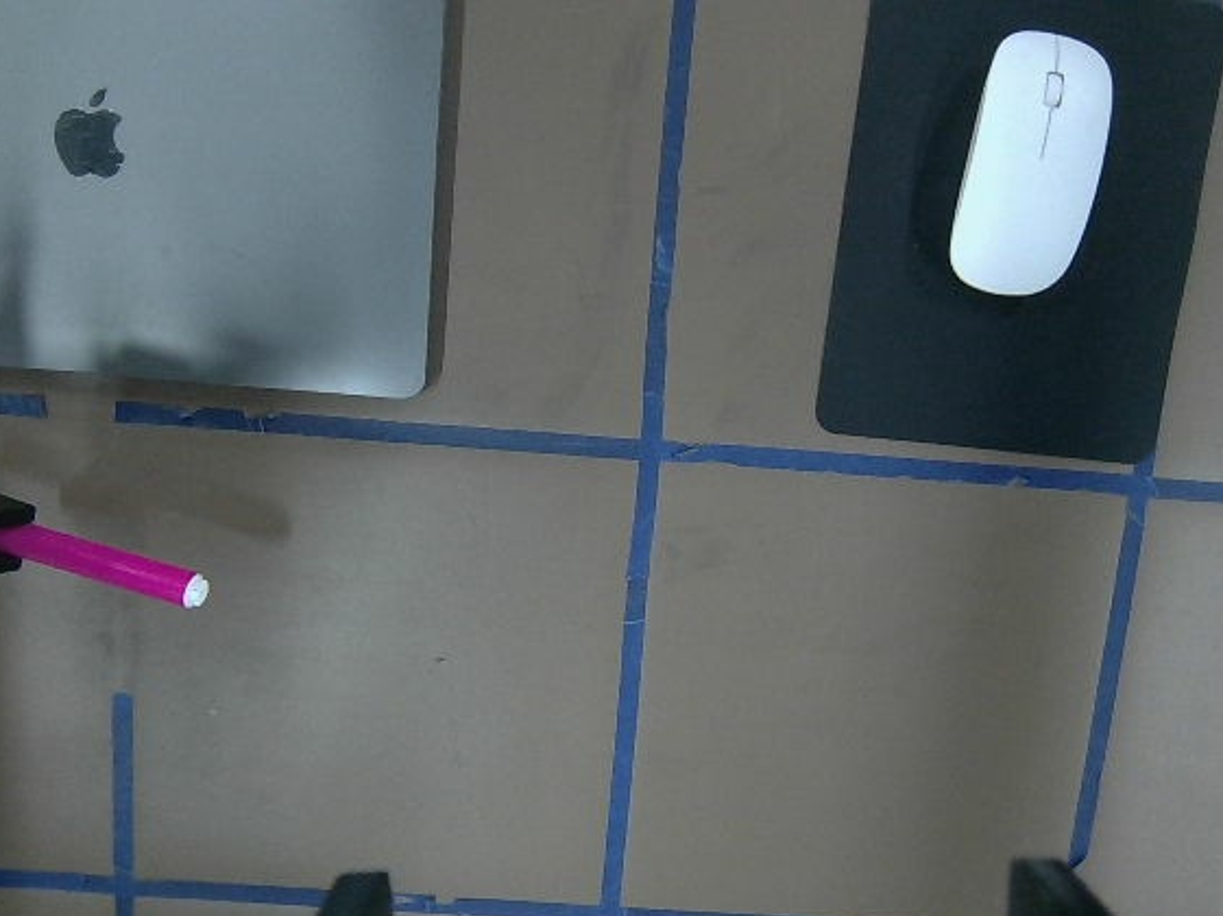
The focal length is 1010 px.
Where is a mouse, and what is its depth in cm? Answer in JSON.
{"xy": [1038, 147], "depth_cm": 43.6}
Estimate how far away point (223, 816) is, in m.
0.50
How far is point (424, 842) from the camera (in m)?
0.51
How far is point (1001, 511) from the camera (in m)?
0.49
